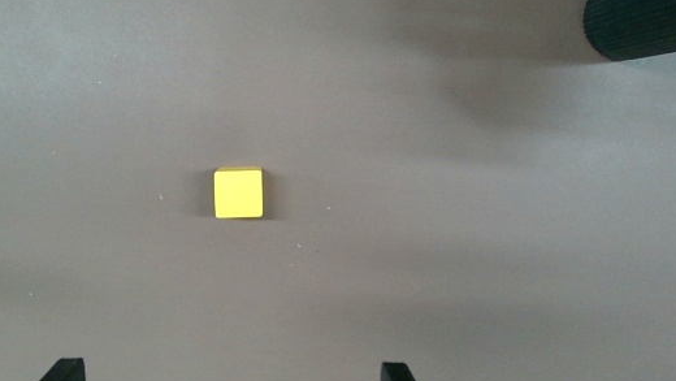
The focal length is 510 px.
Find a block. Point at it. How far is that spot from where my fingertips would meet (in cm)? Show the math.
Where the fingertips would meet: at (237, 375), depth: about 16.4 cm
Block: at (237, 186), depth: about 52.5 cm
Forward = object depth - fingertip depth = 52.5 - 16.4 = 36.1 cm
Right of the fingertips: about -2.4 cm
Down from the fingertips: about -6.5 cm
Distance = sqrt(forward^2 + right^2 + down^2) = sqrt(36.1^2 + (-2.4)^2 + (-6.5)^2) = 36.8 cm
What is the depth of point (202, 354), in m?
0.603
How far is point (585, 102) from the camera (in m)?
0.563
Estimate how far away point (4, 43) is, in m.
0.550
